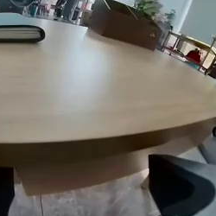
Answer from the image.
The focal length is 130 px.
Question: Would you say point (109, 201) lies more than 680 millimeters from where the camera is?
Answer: No.

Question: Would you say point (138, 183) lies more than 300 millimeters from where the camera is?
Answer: Yes.

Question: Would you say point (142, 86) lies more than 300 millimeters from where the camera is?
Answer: No.

